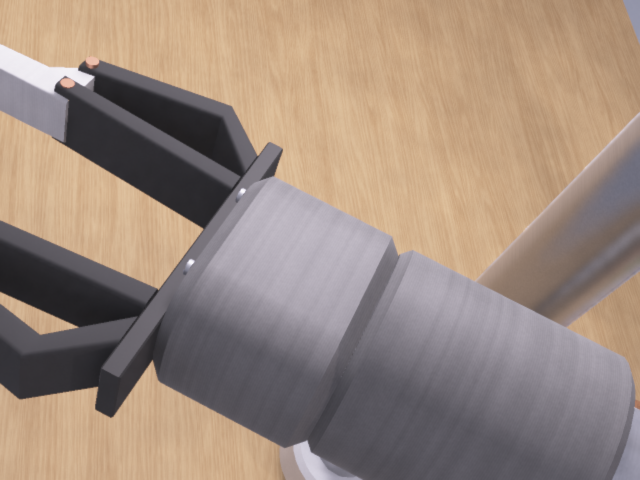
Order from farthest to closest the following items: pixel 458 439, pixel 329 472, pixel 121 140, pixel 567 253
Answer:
pixel 329 472, pixel 567 253, pixel 121 140, pixel 458 439

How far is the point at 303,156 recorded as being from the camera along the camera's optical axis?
30.34 inches

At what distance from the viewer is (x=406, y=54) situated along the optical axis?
0.899m

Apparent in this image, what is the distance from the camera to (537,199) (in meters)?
0.871

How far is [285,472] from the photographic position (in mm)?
607

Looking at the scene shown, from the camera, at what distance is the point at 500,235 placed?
82.3 cm

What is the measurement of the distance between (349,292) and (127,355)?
0.210 feet

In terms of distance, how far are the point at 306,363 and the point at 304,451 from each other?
0.384 metres

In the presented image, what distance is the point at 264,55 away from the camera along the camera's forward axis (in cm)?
81.3

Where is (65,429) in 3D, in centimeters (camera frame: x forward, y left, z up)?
(56.8, 17.2, -12.8)

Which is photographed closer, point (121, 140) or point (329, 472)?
point (121, 140)

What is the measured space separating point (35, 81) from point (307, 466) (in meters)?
0.381

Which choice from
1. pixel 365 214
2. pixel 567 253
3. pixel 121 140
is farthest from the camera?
pixel 365 214

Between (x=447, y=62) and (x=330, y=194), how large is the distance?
10.08 inches

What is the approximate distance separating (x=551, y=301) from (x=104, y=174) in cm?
42.3

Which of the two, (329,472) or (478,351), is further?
(329,472)

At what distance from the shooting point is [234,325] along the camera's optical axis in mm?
227

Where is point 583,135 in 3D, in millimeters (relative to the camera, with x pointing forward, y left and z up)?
(954, -300, 119)

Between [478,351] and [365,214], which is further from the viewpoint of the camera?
[365,214]

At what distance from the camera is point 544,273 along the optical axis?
14.07 inches

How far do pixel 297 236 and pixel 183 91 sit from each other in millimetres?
81

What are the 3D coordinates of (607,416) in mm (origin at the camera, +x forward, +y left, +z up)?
(226, -77, -48)

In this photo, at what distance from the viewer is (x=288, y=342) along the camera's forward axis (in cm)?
22.7
